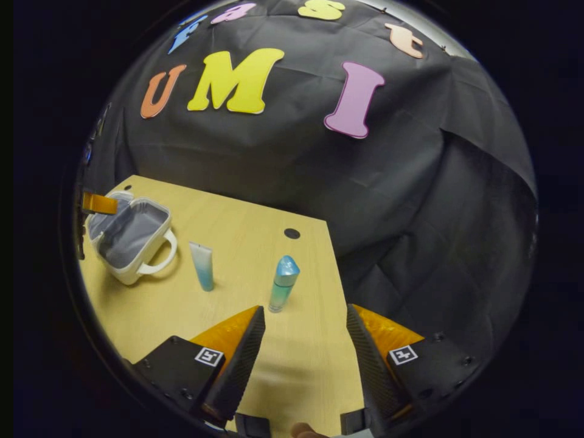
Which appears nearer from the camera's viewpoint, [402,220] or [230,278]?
[230,278]

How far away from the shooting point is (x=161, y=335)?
238 mm

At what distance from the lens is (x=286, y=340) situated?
0.311 metres

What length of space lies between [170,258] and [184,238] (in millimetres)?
134

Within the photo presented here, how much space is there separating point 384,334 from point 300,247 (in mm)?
499

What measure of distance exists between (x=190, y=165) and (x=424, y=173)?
92.4 cm

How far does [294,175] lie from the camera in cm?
69.3

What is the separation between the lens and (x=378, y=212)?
752 millimetres

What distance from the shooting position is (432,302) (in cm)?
55.6

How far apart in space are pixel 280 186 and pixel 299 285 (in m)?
0.417

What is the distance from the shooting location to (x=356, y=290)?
3.159ft

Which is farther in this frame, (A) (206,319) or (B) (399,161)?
(B) (399,161)

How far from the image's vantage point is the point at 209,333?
0.301 ft

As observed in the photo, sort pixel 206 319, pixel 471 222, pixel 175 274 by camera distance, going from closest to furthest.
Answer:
1. pixel 206 319
2. pixel 175 274
3. pixel 471 222

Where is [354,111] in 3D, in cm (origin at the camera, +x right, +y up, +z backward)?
(19.5, 40.1, -53.7)

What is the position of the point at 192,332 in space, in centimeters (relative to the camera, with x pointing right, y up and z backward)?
(-18.4, -22.4, -27.1)

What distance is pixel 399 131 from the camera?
577 mm

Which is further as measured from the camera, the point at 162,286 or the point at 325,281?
the point at 325,281

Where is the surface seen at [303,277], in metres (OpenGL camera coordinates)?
(0.029, -0.164, -0.478)

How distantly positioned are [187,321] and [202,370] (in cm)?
31.9

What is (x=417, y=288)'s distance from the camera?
2.110ft

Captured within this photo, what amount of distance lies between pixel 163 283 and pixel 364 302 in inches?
36.05

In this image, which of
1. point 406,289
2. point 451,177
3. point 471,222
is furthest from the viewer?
point 406,289
